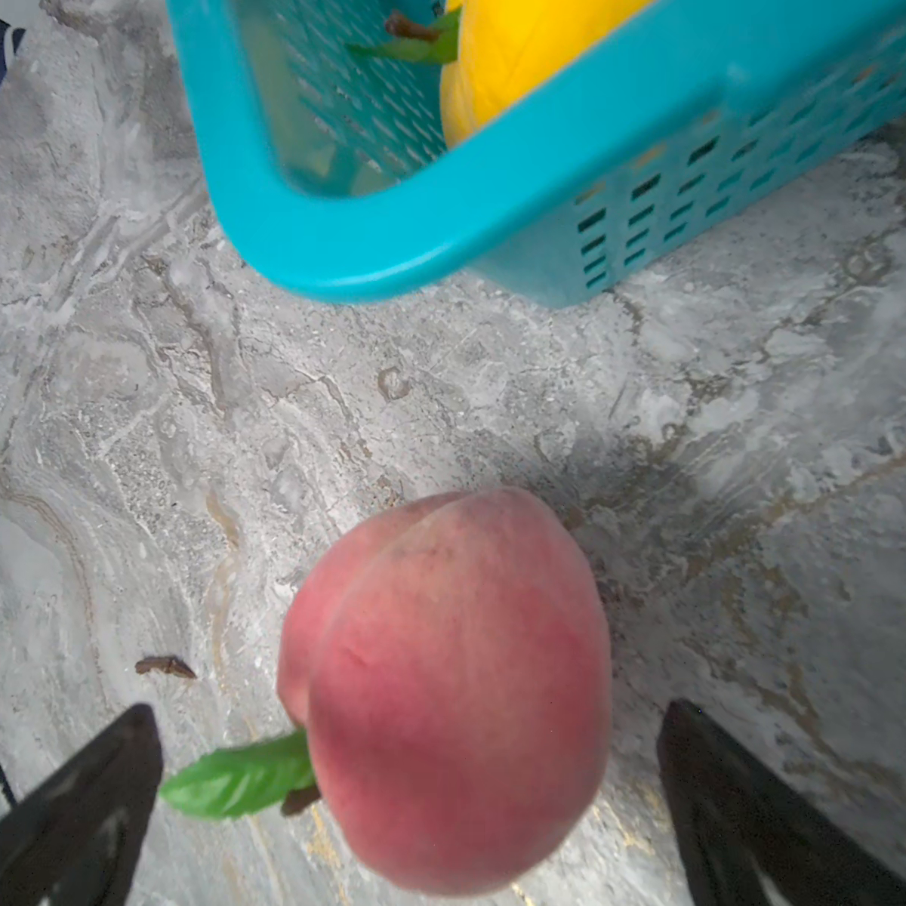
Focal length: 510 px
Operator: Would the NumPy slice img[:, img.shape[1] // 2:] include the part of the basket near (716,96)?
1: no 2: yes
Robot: 2: yes
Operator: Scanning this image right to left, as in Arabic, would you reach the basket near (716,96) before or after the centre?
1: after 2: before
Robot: 2: before
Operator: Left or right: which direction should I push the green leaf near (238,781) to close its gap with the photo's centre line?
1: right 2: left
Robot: 1: right
